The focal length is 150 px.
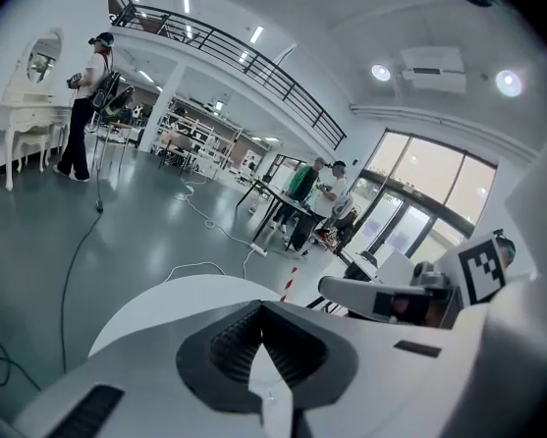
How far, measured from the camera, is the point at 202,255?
130.6 centimetres

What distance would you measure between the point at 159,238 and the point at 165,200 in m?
0.825

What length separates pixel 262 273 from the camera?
161.6 centimetres

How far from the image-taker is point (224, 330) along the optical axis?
0.299ft

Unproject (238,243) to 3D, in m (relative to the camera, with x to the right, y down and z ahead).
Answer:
(-0.461, 0.316, 1.881)

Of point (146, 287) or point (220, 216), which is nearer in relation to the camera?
point (146, 287)

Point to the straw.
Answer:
(290, 281)

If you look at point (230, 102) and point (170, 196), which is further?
point (230, 102)

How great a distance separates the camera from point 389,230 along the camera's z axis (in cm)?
337.6

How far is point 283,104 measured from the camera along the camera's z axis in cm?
352.7

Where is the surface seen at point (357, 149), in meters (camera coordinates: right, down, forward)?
(2.864, -2.338, 4.490)

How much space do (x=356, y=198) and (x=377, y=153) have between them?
5.593 ft

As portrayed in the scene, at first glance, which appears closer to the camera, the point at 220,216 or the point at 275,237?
the point at 220,216

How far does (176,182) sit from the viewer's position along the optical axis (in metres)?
2.436

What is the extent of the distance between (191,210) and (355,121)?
6292mm

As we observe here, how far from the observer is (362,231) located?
12.967 ft

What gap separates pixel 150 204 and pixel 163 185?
31.17 inches

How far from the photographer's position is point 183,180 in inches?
107.57
